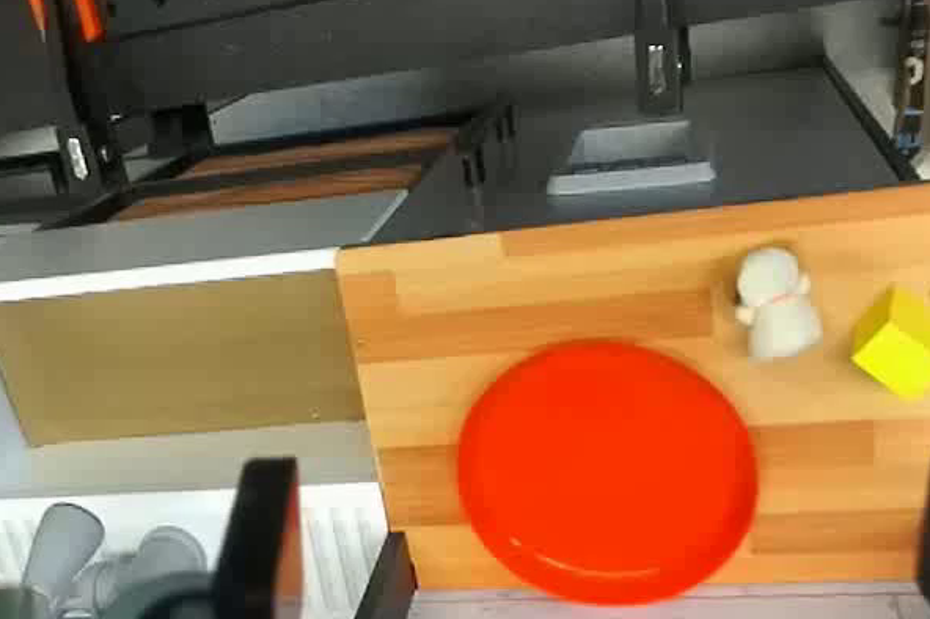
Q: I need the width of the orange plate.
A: ~0.186 meters
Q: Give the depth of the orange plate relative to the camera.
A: ~0.725 meters
